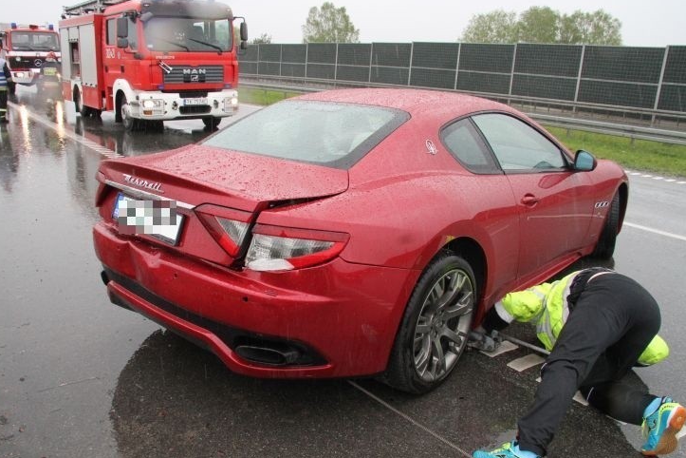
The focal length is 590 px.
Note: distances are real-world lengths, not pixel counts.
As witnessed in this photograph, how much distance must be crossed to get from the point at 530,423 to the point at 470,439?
0.34 metres

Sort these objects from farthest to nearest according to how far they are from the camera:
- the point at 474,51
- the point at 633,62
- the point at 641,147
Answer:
the point at 474,51 → the point at 633,62 → the point at 641,147

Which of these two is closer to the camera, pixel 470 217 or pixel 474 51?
pixel 470 217

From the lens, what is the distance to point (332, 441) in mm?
2624

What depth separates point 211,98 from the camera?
43.4ft

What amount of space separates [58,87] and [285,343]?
24114 mm

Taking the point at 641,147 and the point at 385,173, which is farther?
the point at 641,147

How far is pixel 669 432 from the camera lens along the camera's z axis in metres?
2.54

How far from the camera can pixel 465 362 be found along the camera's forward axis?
11.1 feet

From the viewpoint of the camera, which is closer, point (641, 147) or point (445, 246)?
point (445, 246)

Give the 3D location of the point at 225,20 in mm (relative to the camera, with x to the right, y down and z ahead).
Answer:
(-2631, -4656, 13236)

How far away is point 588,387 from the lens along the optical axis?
2.96 meters

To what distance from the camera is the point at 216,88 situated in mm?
13337

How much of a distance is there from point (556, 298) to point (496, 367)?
523 millimetres

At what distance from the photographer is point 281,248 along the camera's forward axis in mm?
2432

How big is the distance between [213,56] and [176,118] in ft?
5.24

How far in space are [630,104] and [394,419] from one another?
18.7 m

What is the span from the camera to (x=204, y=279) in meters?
2.53

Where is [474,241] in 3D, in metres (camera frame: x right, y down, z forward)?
(0.69, 0.07, 3.11)

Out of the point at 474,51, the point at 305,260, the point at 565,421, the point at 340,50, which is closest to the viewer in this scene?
the point at 305,260

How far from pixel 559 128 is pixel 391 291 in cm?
1649

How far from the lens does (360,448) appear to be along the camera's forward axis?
8.46 ft

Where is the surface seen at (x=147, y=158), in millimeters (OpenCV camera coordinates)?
(-1104, -399, 3339)
